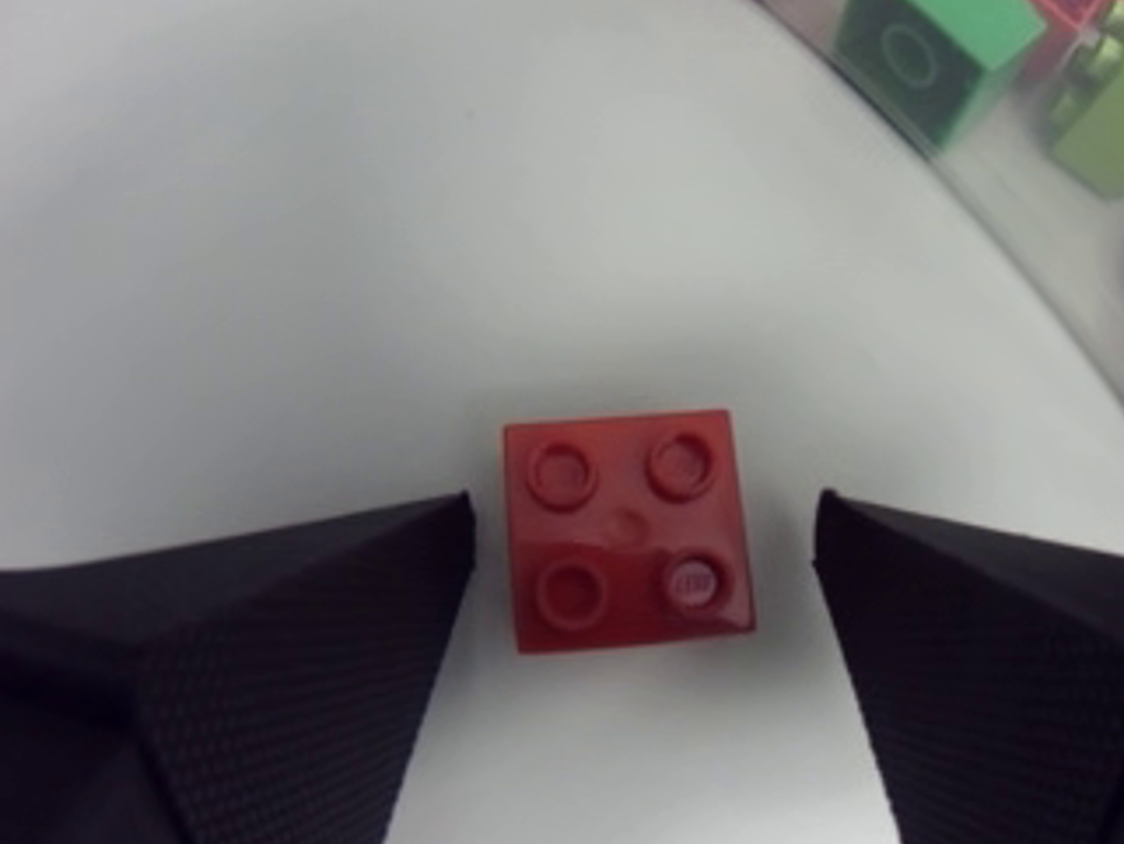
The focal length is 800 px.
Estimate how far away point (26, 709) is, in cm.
3.6
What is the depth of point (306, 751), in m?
0.059
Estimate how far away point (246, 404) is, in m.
0.122
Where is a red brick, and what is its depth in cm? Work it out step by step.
Position in the image: (628, 534)
Endpoints: (504, 541), (745, 519)
Span in the image = √((745 - 504)² + (541 - 519)²) = 242 px
Actual span ≈ 3.2 cm
Distance from the camera = focal length × actual span / span in the image = 800 × 3.2 / 242 = 10.6 cm
